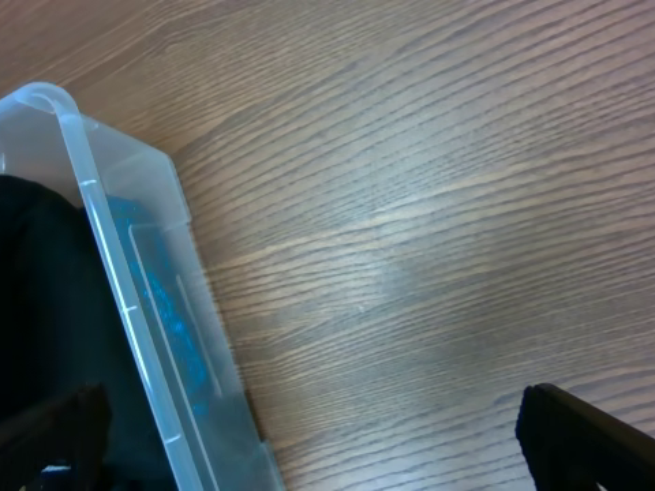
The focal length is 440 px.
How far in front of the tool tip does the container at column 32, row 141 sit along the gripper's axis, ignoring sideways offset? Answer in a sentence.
The axial distance from the jaws to the container is 24.7 cm.
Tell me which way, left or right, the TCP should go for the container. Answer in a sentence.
Relative to the end effector, the container falls on the left.
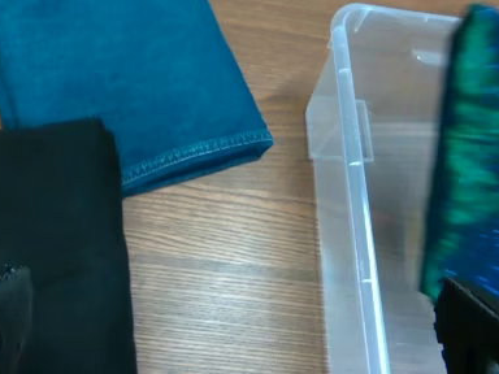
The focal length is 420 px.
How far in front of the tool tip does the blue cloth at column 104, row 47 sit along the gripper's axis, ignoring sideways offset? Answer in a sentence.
The axial distance from the jaws to the blue cloth at column 104, row 47 is 33.0 cm.
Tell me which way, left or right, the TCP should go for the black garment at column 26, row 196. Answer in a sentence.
Relative to the end effector, the black garment at column 26, row 196 falls on the left.
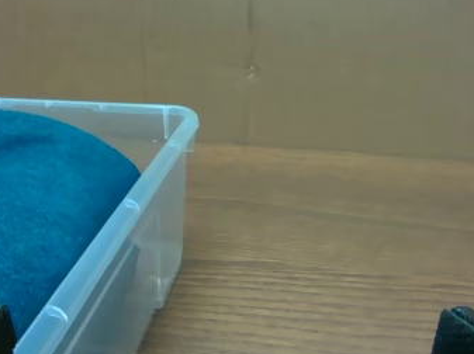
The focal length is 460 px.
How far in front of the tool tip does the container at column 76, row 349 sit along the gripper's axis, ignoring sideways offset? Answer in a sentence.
The axial distance from the jaws to the container is 6.6 cm.
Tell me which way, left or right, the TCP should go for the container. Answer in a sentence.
Relative to the end effector, the container falls on the left.
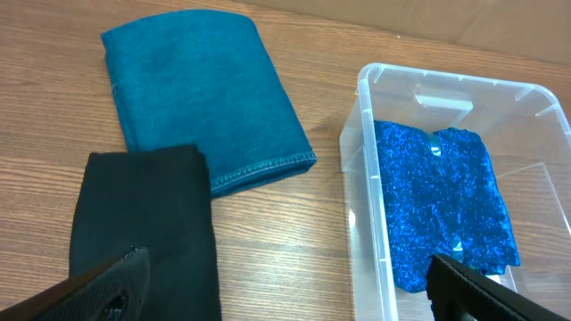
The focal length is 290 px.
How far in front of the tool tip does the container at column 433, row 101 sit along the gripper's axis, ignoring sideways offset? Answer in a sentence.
The axial distance from the jaws to the container is 32.0 cm.
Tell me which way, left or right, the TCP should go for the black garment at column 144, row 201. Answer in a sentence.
Relative to the end effector, the black garment at column 144, row 201 falls on the left.
